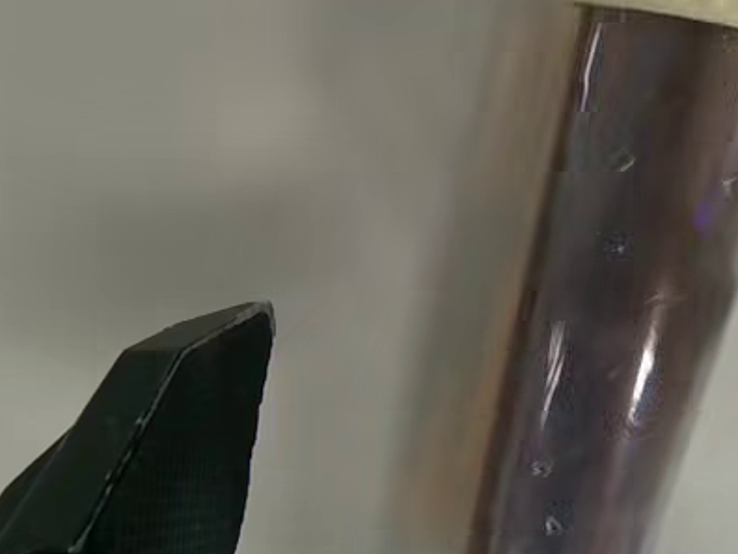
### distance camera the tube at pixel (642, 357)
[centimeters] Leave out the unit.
10.1

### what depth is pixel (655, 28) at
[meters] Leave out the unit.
0.087

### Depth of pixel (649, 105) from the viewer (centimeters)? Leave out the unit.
9.0

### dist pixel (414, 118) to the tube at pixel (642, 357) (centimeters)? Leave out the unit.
5.2

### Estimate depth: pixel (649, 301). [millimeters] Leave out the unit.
98

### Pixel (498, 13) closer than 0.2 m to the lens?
Yep

